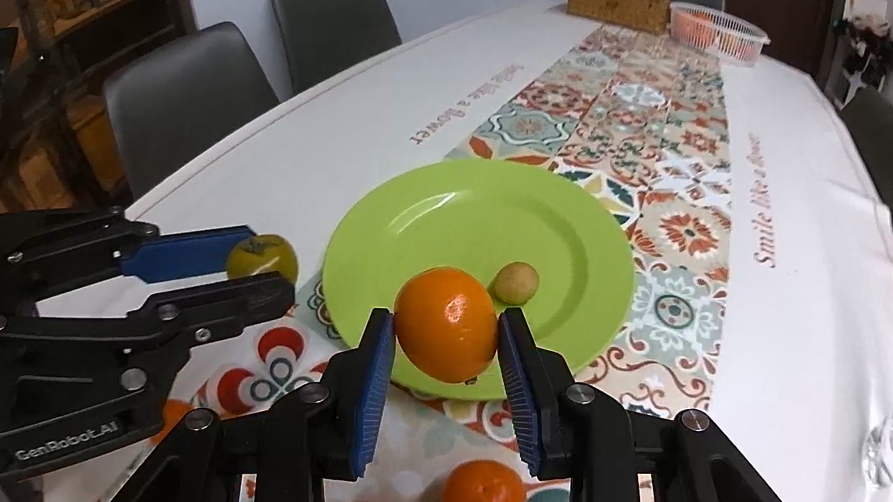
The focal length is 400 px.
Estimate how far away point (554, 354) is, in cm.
9.1
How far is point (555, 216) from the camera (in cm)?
30.8
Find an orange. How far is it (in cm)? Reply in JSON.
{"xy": [447, 324], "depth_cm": 10.8}
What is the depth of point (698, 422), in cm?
6.1
